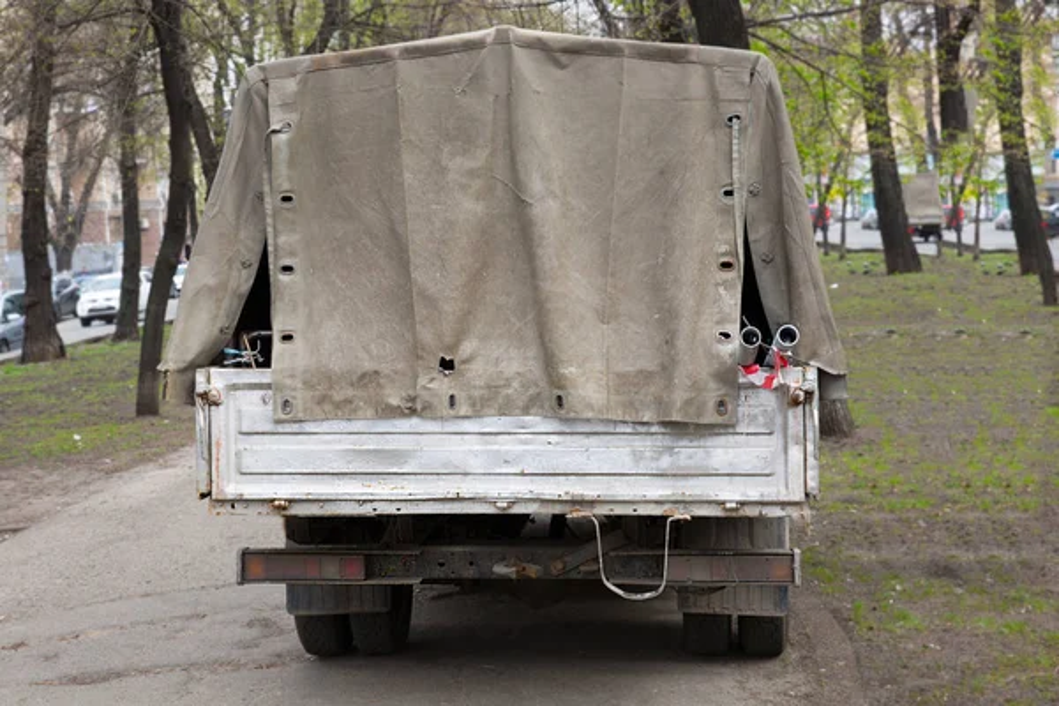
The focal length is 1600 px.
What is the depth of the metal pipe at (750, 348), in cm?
669.3
